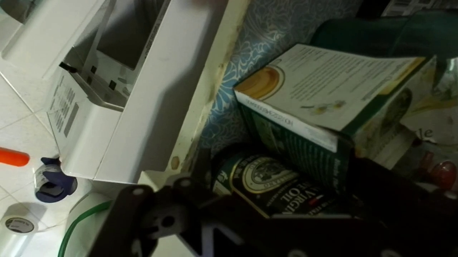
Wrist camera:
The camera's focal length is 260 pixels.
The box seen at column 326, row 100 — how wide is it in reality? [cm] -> Around 11.4 centimeters, I'd say.
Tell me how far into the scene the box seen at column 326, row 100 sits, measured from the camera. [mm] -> Estimated at 160 millimeters.
